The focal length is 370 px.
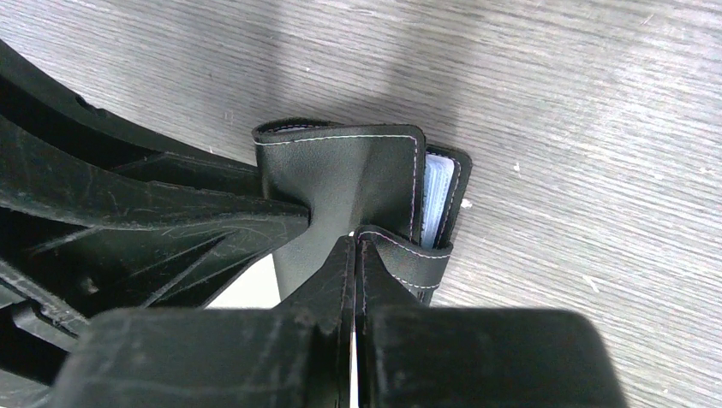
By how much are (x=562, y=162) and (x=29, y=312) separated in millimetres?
163

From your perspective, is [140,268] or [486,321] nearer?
[486,321]

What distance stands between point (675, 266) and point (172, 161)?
7.34 inches

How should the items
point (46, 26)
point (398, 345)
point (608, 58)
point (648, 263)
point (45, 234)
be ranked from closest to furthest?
point (398, 345), point (45, 234), point (608, 58), point (648, 263), point (46, 26)

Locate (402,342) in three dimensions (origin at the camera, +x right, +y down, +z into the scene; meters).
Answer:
(0.004, 0.012, 0.032)

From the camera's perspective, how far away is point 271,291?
21.8cm

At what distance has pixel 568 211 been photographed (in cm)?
14.0

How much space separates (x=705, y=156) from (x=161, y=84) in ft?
0.69

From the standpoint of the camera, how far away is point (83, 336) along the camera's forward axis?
0.03 metres

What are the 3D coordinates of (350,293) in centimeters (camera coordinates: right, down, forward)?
(-0.3, 2.2, 9.0)

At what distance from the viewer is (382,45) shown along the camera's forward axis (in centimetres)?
13.0

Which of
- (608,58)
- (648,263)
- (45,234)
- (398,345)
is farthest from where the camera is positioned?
(648,263)

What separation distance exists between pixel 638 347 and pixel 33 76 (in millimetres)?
239

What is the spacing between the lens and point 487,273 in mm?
165

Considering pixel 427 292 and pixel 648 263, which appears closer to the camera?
pixel 648 263

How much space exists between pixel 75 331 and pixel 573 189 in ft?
0.54

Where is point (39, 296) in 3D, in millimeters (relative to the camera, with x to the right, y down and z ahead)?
(-75, 22, 86)

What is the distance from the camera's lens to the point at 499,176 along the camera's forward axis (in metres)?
0.14

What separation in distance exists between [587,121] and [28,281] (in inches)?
6.34

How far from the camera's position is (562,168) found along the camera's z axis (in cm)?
13.2

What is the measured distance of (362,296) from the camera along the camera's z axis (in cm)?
8.8

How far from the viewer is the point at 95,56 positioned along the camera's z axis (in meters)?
0.17

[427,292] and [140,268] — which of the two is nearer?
[140,268]
